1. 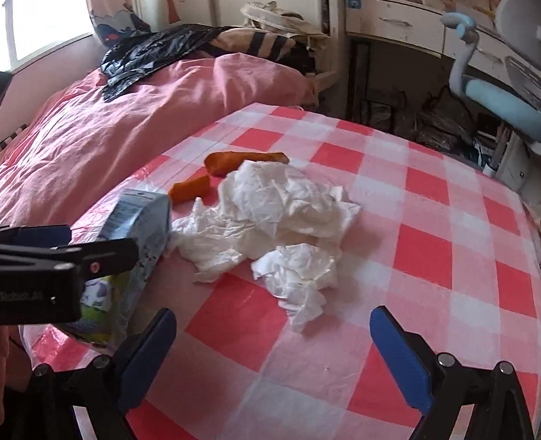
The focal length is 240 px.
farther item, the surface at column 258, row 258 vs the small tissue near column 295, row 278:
the surface at column 258, row 258
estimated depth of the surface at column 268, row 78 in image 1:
48.3 cm
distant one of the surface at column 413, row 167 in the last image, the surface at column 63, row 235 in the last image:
the surface at column 413, row 167 in the last image
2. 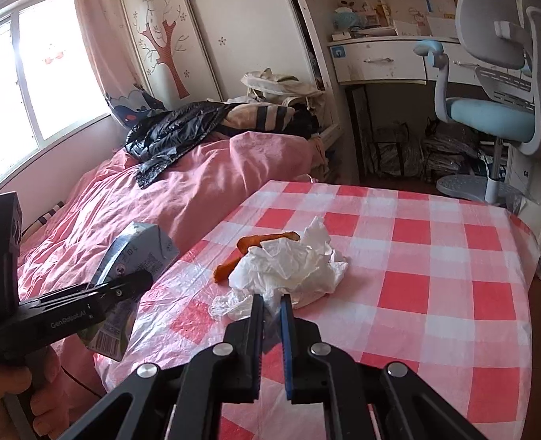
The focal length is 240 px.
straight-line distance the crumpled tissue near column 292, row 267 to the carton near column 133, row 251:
13.3 cm
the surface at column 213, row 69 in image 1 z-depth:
49.2 cm
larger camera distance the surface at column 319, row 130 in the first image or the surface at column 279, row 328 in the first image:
the surface at column 319, row 130 in the first image
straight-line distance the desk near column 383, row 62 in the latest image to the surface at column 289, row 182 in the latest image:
79.4 cm
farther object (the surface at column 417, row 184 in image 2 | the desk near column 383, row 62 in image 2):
the surface at column 417, row 184 in image 2
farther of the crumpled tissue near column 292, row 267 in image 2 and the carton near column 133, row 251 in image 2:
the carton
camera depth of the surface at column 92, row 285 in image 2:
16.6 cm
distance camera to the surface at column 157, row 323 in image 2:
28.2 cm
